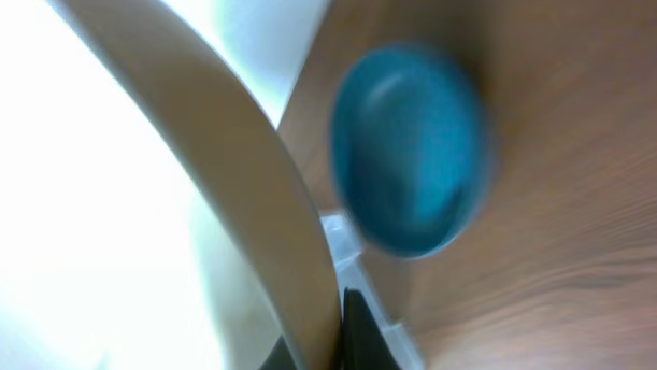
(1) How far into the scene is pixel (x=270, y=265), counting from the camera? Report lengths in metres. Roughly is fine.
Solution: 0.06
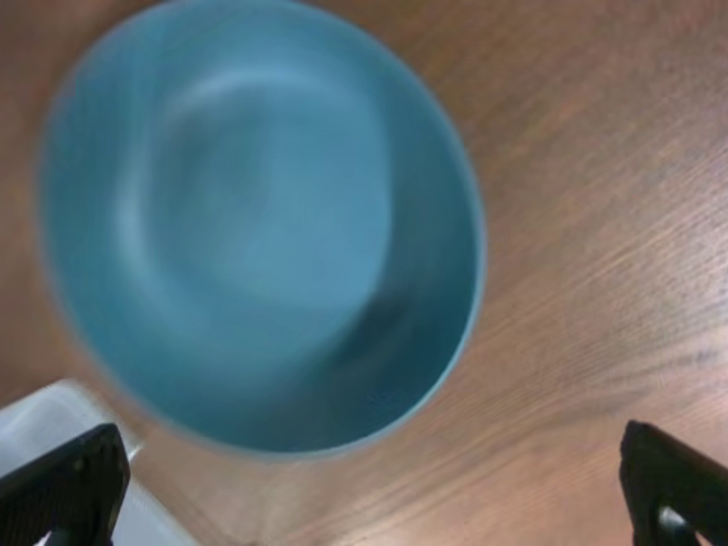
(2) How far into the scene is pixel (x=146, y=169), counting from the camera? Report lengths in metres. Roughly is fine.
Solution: 0.25
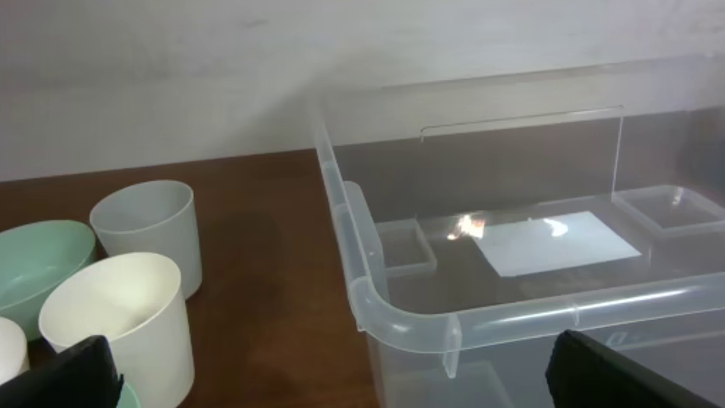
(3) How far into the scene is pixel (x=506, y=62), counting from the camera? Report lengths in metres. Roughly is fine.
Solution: 0.60
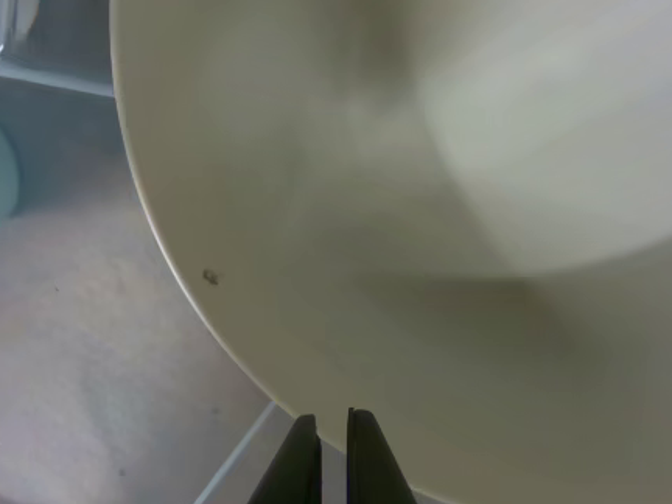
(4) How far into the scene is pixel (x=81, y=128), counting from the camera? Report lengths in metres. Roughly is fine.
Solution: 0.23
